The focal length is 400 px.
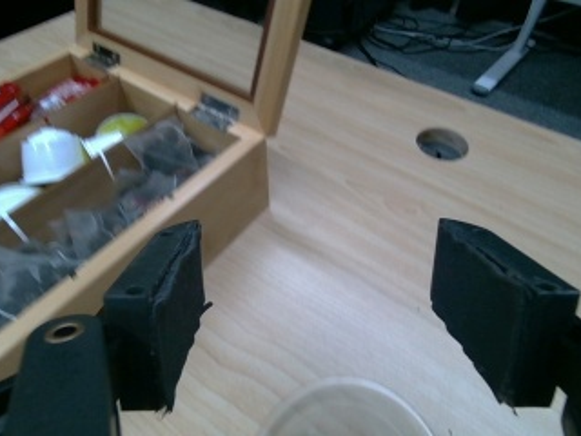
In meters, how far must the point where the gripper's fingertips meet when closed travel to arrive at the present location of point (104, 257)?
0.147

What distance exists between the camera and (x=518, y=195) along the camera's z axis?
0.344 m

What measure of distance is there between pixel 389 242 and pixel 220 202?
13.6 centimetres

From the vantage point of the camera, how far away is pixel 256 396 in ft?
0.776

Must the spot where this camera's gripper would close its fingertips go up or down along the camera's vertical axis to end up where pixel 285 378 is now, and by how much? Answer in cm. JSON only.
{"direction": "down", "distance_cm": 9.3}

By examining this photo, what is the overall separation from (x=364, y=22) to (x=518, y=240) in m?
1.638

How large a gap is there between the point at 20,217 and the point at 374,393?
22.4 centimetres

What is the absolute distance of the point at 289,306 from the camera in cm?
27.6

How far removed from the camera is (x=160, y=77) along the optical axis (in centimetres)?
31.4

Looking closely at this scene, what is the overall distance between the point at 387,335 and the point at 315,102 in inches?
10.42

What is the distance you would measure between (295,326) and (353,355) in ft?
0.138

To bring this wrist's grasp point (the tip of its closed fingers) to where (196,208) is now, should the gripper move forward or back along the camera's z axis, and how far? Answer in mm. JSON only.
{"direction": "forward", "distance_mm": 137}

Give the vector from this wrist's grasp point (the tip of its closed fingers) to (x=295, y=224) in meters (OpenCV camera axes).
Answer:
(-0.003, -0.001, 0.210)

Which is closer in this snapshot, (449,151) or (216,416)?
(216,416)

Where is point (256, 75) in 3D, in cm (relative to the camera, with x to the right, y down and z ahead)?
(-2.3, -9.7, 26.9)

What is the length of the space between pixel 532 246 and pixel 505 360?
0.921ft

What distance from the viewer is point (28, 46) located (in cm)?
50.3

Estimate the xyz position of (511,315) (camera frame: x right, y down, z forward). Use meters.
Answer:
(0.040, 0.017, 0.071)

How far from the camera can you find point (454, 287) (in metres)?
0.090

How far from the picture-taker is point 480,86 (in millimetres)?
1539

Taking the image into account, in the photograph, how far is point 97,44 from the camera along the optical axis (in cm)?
34.5

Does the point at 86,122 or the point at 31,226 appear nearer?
the point at 31,226

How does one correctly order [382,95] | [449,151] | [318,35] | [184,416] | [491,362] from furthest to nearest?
[318,35], [382,95], [449,151], [184,416], [491,362]

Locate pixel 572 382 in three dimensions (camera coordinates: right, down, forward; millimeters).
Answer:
(47, 27, 66)

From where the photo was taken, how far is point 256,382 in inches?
9.53

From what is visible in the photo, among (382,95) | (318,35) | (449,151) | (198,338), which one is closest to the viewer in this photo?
(198,338)

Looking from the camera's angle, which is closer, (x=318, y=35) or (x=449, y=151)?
(x=449, y=151)
